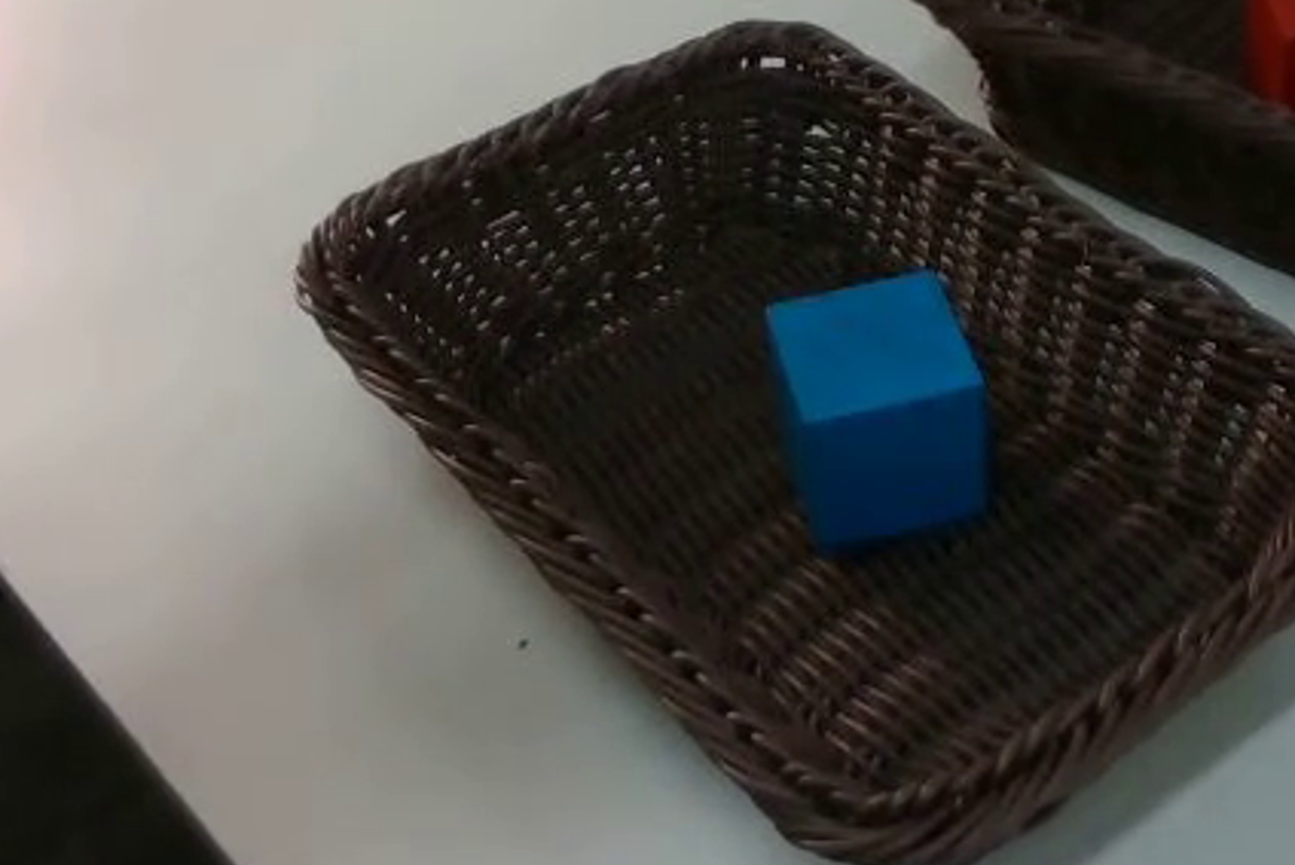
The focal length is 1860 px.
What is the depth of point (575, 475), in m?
0.546
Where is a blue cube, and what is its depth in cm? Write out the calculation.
Position in the image: (887, 426)
Edge pixels: (854, 285), (912, 529)
Apparent span = √((912 − 854)² + (529 − 285)²) = 251 px
Actual span ≈ 6.9 cm
Depth = focal length × actual span / apparent span = 1860 × 6.9 / 251 = 51.1 cm
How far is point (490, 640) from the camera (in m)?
0.519
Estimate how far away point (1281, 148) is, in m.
0.540
